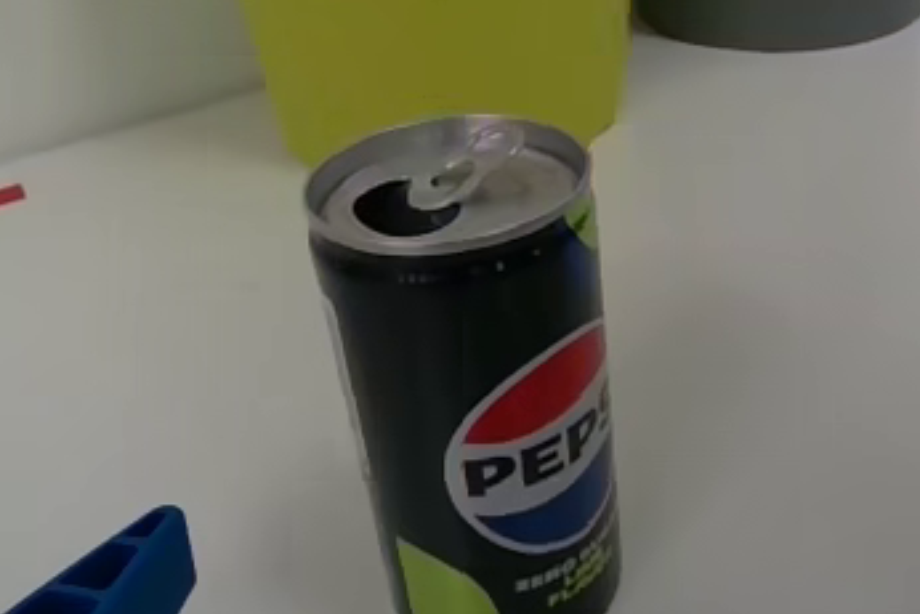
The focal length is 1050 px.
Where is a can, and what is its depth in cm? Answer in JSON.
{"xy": [471, 400], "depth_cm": 18.2}
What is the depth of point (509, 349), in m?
0.179
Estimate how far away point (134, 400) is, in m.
0.315
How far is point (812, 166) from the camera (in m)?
0.417
